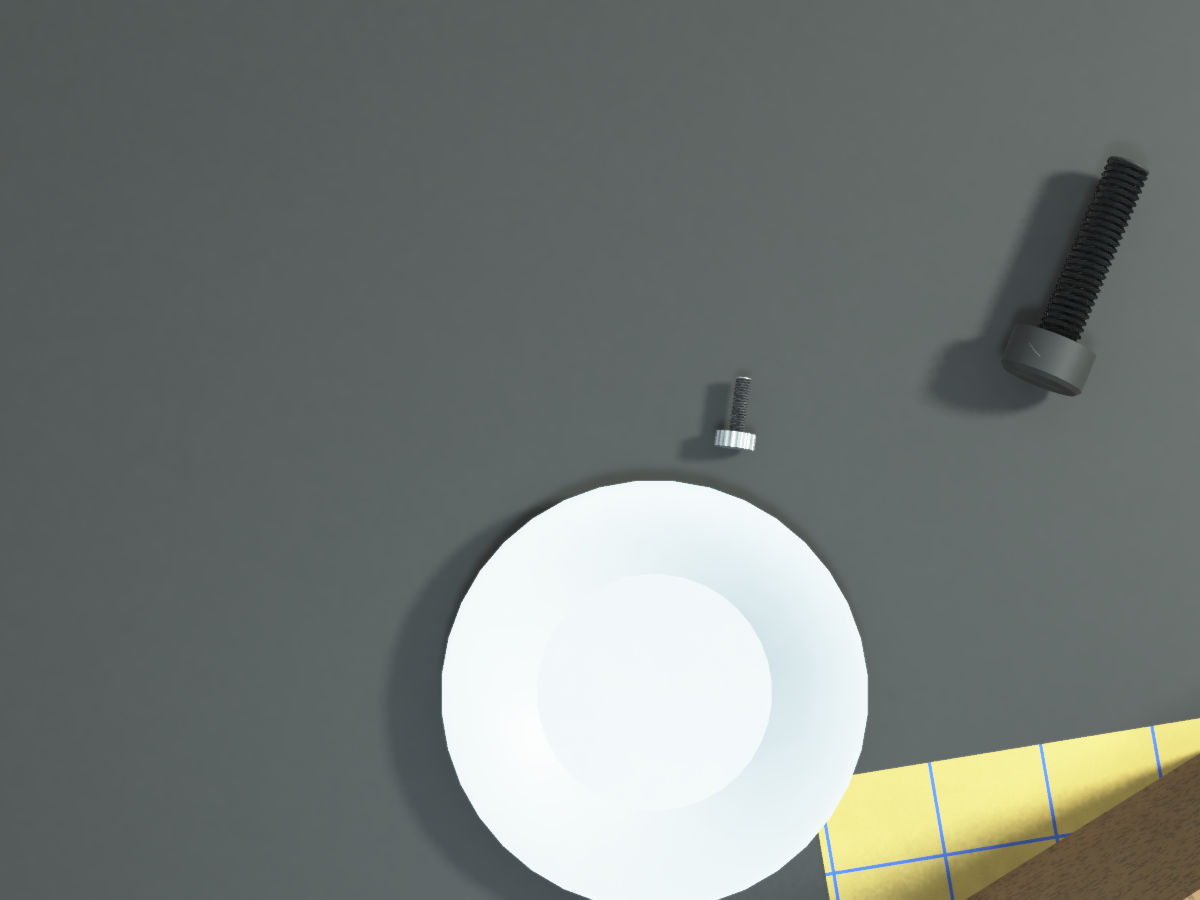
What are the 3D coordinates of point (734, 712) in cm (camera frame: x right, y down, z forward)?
(4.8, 9.3, 82.5)

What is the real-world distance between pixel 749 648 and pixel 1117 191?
0.21m

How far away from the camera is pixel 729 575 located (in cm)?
82.4

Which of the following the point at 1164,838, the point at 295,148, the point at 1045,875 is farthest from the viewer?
the point at 295,148

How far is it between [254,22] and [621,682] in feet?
0.90

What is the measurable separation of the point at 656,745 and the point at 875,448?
0.13 m

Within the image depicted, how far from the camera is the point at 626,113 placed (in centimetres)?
84.3

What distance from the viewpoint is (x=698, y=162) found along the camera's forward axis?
2.760ft

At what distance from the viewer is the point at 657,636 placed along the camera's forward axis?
32.57 inches

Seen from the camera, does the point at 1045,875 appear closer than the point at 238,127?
Yes

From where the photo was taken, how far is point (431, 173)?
842 millimetres

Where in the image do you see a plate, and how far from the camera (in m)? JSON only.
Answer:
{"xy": [654, 693], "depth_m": 0.826}

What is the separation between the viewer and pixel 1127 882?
0.71 m

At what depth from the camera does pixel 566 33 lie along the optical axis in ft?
2.77

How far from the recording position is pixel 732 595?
826 mm

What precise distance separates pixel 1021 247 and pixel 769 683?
0.18 meters

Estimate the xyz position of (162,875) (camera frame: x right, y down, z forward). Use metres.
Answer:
(-0.156, 0.152, 0.829)
